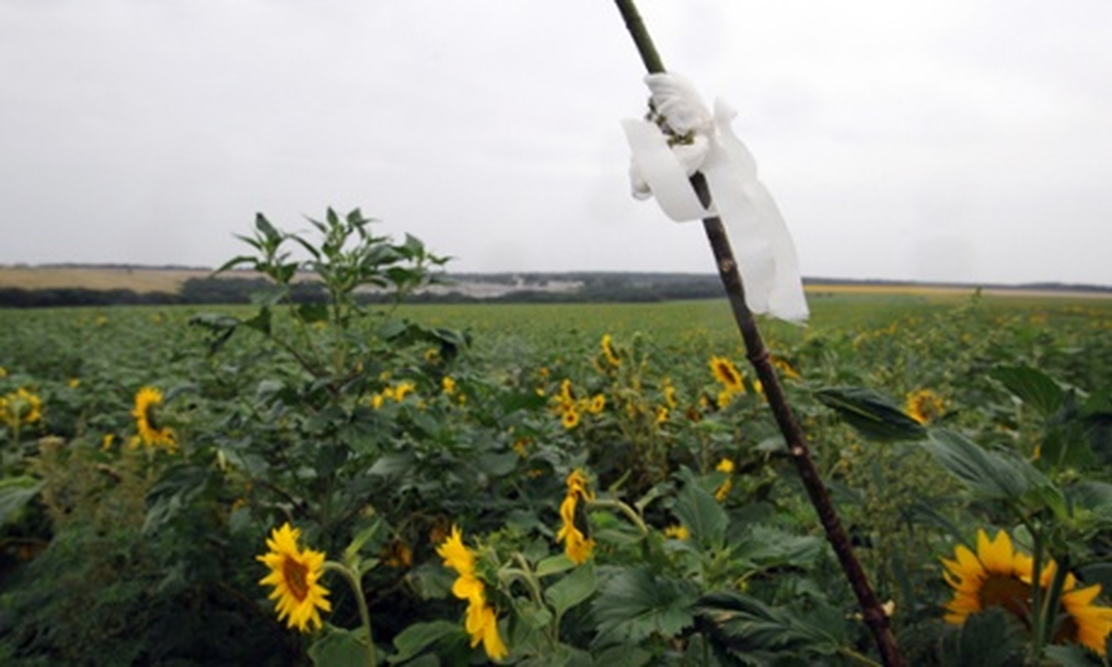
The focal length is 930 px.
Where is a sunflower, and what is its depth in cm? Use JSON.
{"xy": [296, 581], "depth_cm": 155.1}
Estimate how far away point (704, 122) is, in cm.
86.2
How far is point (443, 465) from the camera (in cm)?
200.5
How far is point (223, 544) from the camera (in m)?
2.127
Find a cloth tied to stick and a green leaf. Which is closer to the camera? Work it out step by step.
Cloth tied to stick: at (726, 182), depth ≈ 85.8 cm
Green leaf: at (769, 627), depth ≈ 99.7 cm
Compare the depths: 85.8 < 99.7
Closer: cloth tied to stick
